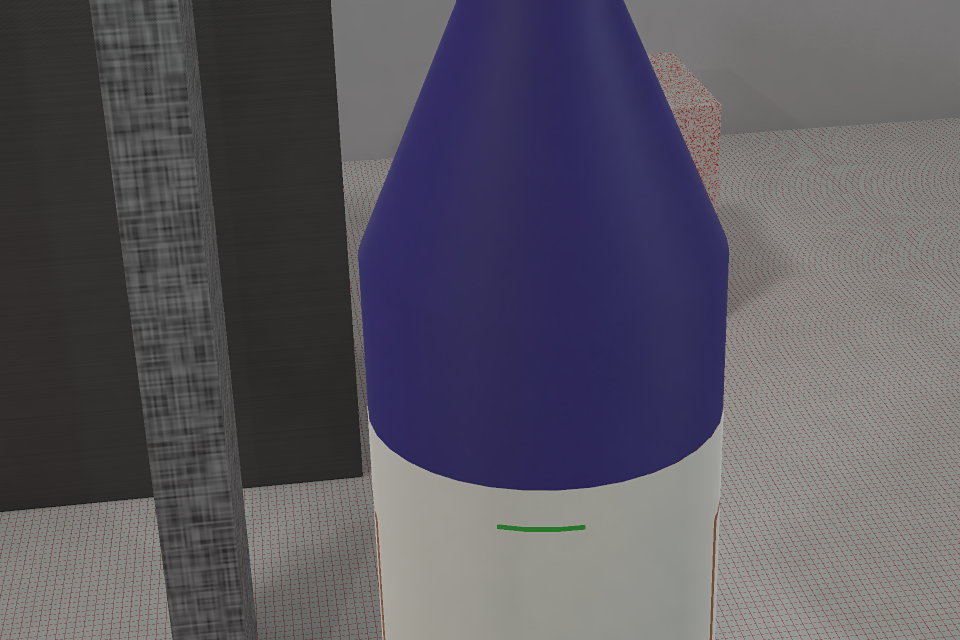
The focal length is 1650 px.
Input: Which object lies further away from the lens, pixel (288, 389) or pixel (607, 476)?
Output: Measured from the camera, the farther of pixel (288, 389) and pixel (607, 476) is pixel (288, 389).
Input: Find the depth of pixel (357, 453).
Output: Judging by eye, pixel (357, 453) is 2.21 metres from the camera.
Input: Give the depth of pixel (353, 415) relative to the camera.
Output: From the lens, pixel (353, 415) is about 2.18 metres away.
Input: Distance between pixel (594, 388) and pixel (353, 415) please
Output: Pixel (594, 388) and pixel (353, 415) are 1.88 metres apart.
